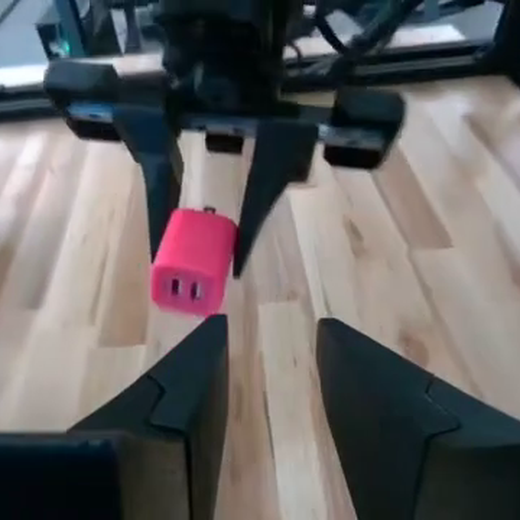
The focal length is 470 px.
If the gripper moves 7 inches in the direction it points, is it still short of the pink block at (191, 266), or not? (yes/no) No
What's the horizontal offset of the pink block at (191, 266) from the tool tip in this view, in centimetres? Left by 2.7 centimetres
